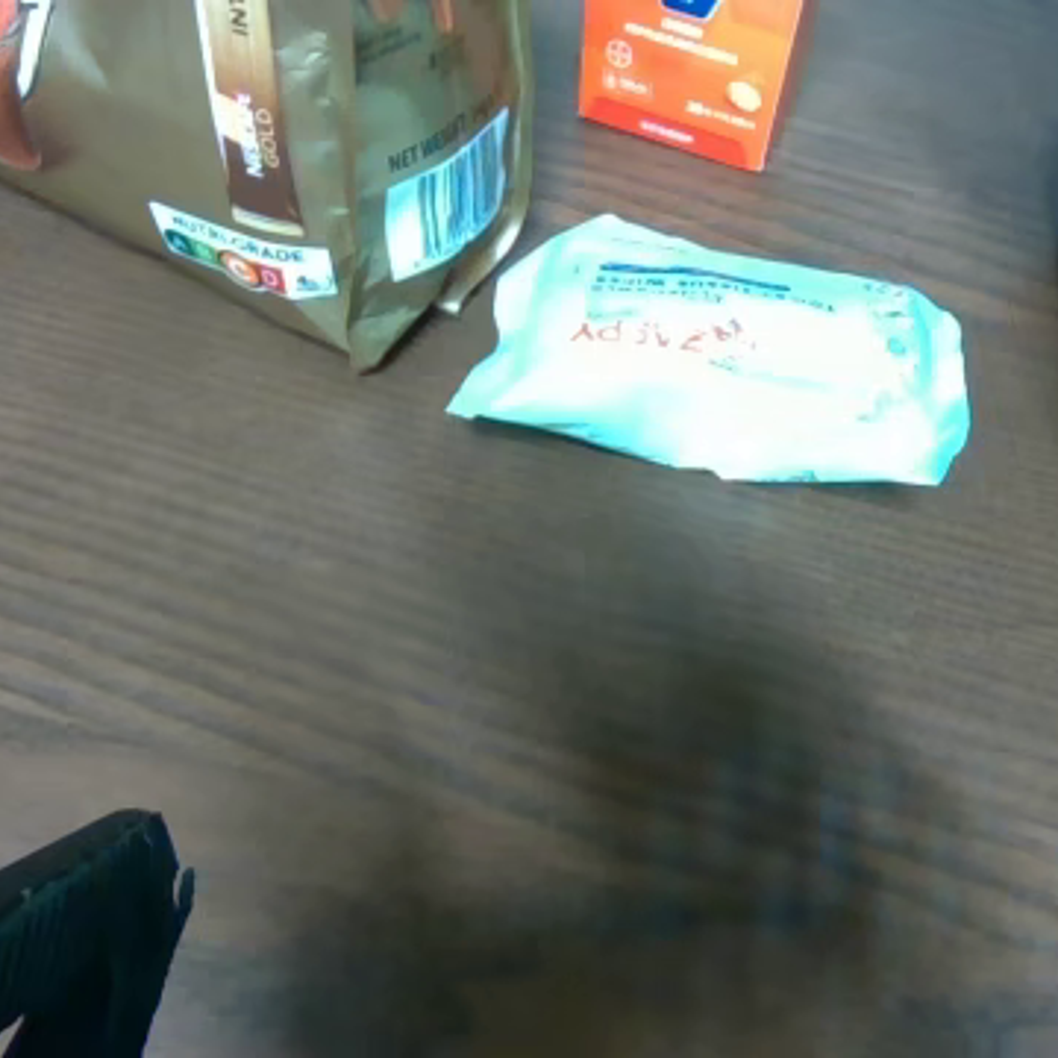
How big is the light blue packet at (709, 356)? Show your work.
Physical size ≈ 12.7 cm
Opposite edges: (496, 306), (968, 418)
Size in pixels = √((968 - 496)² + (418 - 306)²) = 485 px
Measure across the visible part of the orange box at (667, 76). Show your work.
Physical size ≈ 6.6 cm
Opposite edges: (583, 70), (783, 85)
Size in pixels = √((783 - 583)² + (85 - 70)²) = 201 px
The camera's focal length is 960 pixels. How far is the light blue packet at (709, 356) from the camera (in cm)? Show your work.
Distance from the camera = focal length × physical size / size in pixels = 960 × 12.7 / 485 = 25.1 cm
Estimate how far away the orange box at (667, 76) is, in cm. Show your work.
Distance from the camera = focal length × physical size / size in pixels = 960 × 6.6 / 201 = 31.5 cm
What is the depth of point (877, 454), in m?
0.233
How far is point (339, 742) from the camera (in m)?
0.200
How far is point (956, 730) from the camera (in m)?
0.217
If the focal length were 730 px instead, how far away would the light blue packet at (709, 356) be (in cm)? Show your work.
Distance from the camera = focal length × physical size / size in pixels = 730 × 12.7 / 485 = 19.1 cm
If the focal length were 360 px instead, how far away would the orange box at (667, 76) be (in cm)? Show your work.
Distance from the camera = focal length × physical size / size in pixels = 360 × 6.6 / 201 = 11.8 cm
